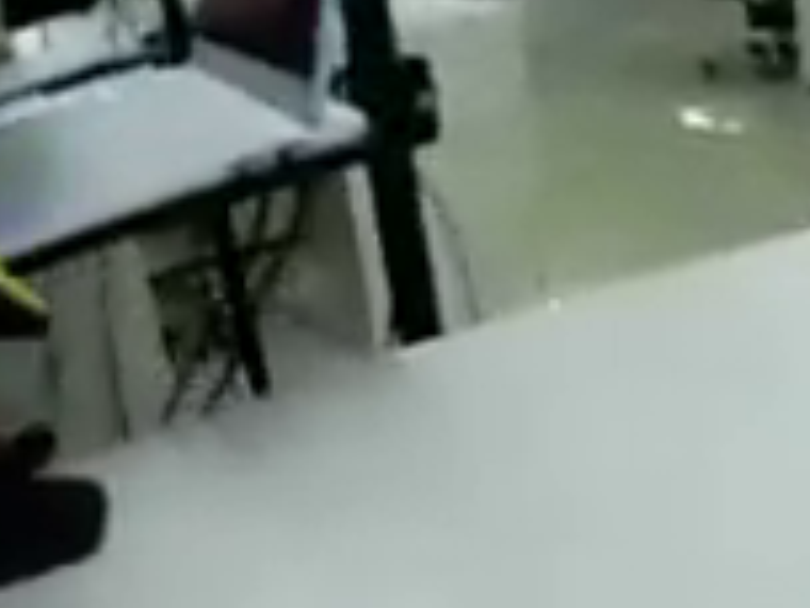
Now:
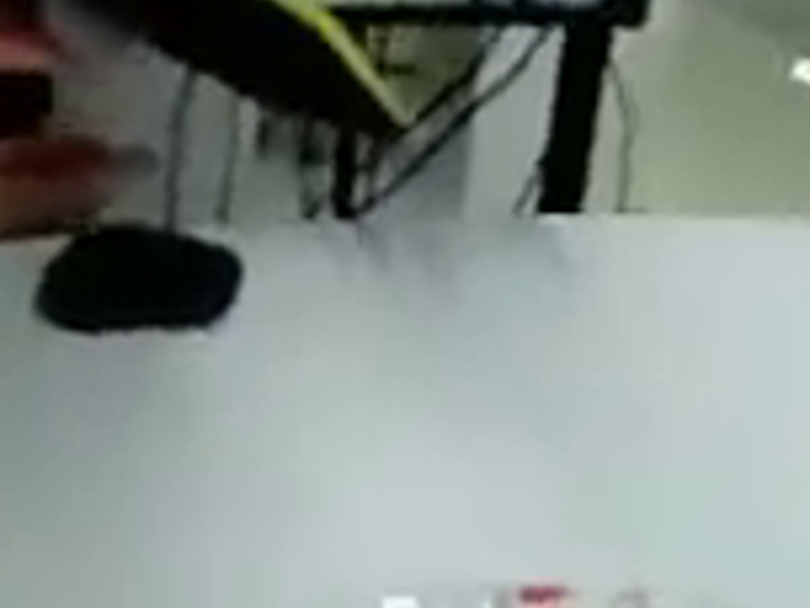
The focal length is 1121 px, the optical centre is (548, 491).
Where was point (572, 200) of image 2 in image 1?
[431, 323]
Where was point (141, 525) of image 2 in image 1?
out of view
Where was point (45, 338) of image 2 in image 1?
out of view
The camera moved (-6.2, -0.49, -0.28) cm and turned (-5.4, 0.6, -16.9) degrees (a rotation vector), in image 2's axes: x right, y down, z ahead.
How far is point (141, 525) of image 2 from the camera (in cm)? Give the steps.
In image 1: out of view, so can't triangulate
Depth by eye ≈ 39.4 cm
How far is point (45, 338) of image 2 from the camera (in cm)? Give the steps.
In image 1: out of view, so can't triangulate
Depth by eye ≈ 47.9 cm
